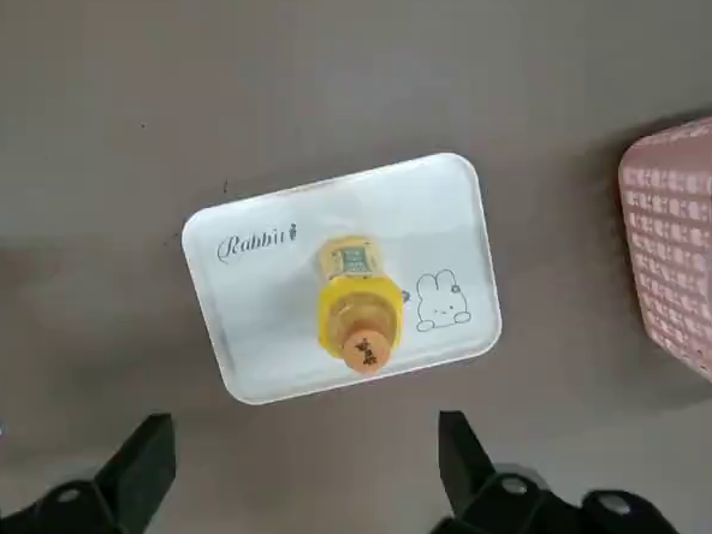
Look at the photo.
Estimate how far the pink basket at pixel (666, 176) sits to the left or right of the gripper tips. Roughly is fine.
28cm right.
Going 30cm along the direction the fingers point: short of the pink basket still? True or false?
False.
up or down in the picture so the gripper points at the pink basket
Up.
